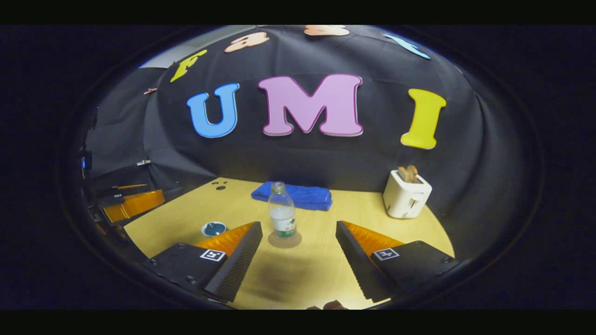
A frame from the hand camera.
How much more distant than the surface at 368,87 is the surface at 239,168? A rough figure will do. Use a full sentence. The depth of the surface at 239,168 exceeds that of the surface at 368,87 by 373 mm.
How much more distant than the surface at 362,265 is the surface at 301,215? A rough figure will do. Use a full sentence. The depth of the surface at 301,215 exceeds that of the surface at 362,265 by 423 mm.
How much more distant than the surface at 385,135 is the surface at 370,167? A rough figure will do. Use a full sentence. The depth of the surface at 370,167 exceeds that of the surface at 385,135 by 110 mm.
